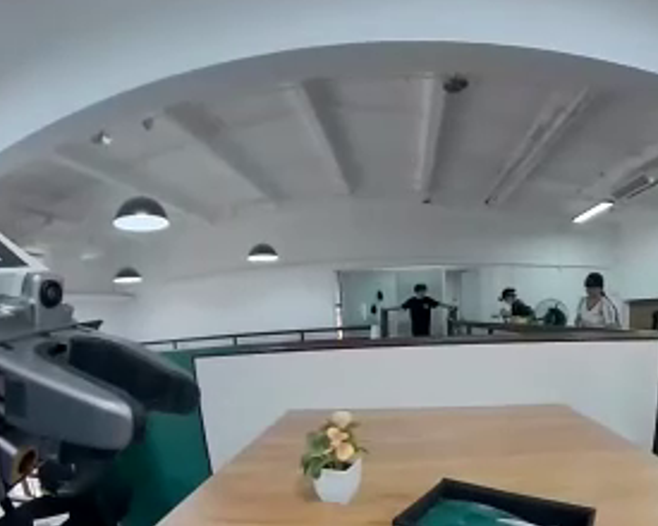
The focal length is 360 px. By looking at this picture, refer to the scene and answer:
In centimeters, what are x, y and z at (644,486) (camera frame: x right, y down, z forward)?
(56.7, 37.4, 40.5)

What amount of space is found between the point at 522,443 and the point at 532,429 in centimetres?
13.8

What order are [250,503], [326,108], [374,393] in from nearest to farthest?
[250,503]
[374,393]
[326,108]

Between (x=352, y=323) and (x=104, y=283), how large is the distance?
5.090 m

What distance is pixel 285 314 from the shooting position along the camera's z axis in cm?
661.5

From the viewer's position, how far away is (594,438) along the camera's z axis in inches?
26.63

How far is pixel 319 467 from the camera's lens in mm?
531

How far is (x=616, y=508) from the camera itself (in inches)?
14.31

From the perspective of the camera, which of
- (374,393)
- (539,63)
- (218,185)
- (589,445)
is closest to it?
(589,445)

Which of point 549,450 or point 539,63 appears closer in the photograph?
point 549,450

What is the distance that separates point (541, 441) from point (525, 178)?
5.701 meters

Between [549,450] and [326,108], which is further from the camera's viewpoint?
[326,108]

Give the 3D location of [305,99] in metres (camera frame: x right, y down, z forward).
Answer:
(-0.310, -1.857, 4.284)

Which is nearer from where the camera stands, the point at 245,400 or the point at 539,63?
the point at 245,400

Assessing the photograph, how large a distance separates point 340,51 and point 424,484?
5.571 ft

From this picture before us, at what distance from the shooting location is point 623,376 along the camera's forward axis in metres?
1.023

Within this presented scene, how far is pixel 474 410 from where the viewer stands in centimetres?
107.0

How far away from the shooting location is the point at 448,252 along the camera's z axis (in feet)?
20.622

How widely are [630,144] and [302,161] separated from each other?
4.682m

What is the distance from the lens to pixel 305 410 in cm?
123.7

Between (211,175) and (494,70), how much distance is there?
4.997 m

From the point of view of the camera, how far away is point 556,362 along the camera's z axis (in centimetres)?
109.3

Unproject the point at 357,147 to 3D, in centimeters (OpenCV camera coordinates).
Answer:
(37.8, -170.6, 552.0)
